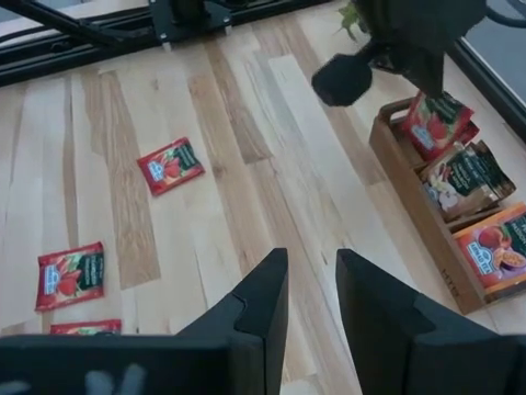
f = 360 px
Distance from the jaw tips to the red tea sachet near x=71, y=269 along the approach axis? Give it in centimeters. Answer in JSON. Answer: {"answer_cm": 25.4}
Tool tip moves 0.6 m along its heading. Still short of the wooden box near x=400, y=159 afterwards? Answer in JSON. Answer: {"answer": false}
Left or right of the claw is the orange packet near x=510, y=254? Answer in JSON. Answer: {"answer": "right"}
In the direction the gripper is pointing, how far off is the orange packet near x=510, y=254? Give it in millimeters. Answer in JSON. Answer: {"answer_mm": 200}
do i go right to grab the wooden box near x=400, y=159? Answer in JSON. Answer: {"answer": true}
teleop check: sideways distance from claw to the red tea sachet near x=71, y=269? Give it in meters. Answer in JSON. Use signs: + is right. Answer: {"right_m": -0.248}
